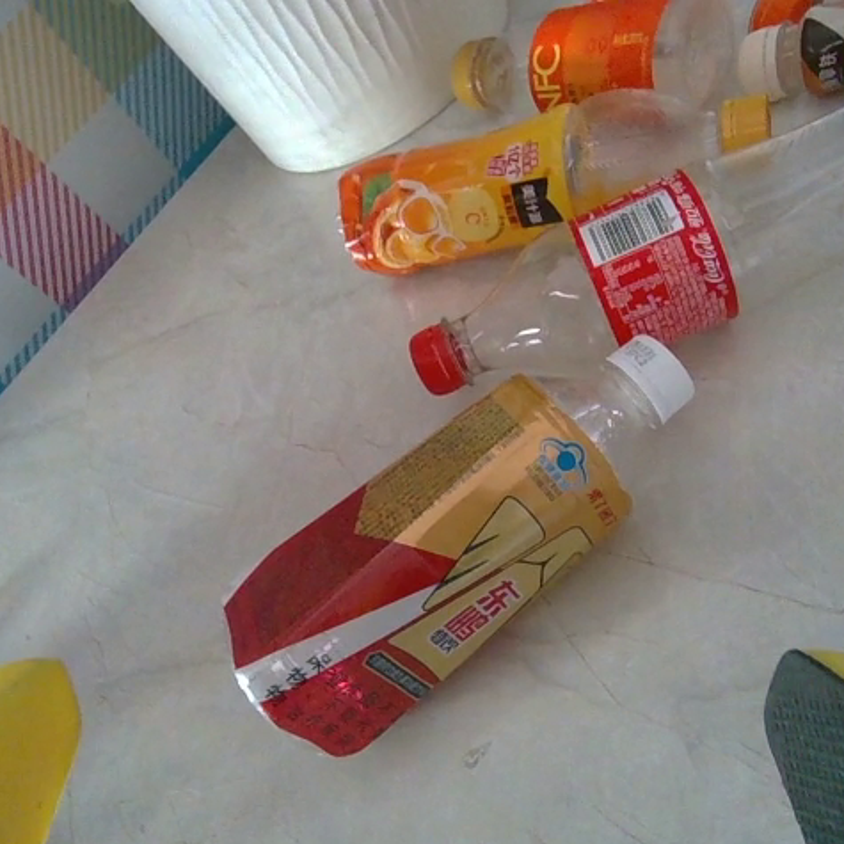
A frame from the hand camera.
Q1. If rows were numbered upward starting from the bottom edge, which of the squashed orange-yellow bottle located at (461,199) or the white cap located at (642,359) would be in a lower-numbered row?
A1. the white cap

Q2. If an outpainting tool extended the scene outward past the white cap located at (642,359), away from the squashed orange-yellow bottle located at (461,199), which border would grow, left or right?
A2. right

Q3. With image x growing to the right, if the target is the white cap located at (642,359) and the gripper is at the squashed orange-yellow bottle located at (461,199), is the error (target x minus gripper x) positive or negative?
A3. positive

